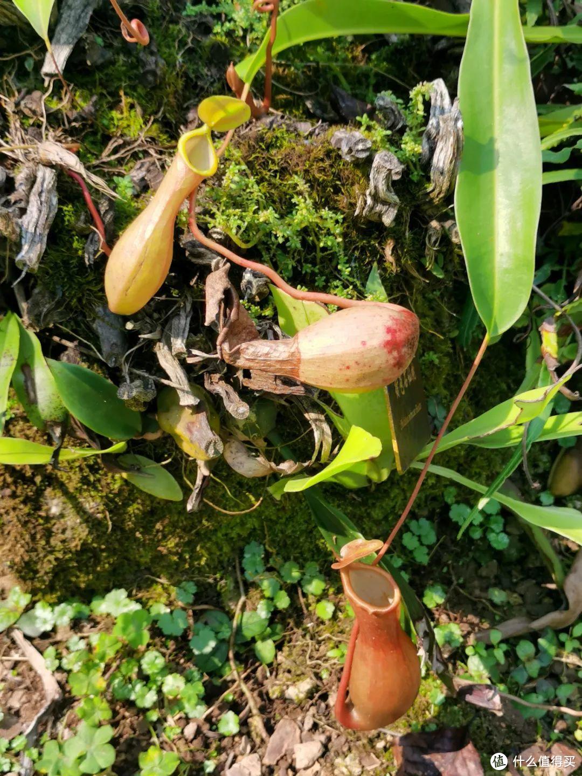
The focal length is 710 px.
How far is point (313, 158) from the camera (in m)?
0.502
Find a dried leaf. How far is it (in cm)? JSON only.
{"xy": [37, 219], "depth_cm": 44.7}
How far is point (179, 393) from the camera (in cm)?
46.9
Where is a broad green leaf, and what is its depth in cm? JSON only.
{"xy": [498, 419], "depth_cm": 49.0}
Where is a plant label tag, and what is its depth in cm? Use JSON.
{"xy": [408, 415], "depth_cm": 46.6}
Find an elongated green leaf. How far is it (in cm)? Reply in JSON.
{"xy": [515, 457], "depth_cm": 48.8}
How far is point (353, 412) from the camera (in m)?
0.472
